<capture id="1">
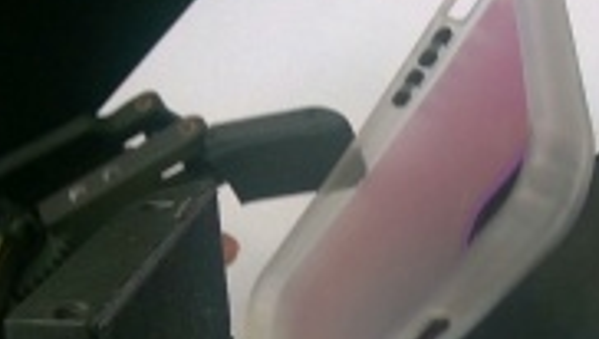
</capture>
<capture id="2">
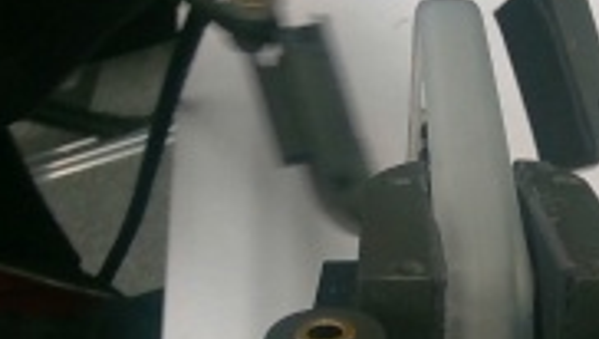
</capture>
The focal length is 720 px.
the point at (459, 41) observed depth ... 136 millimetres
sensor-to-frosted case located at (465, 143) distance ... 107 millimetres
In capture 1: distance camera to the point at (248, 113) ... 405 millimetres
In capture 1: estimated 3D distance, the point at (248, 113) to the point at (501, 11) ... 278 millimetres
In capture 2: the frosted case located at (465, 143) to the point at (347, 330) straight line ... 45 millimetres
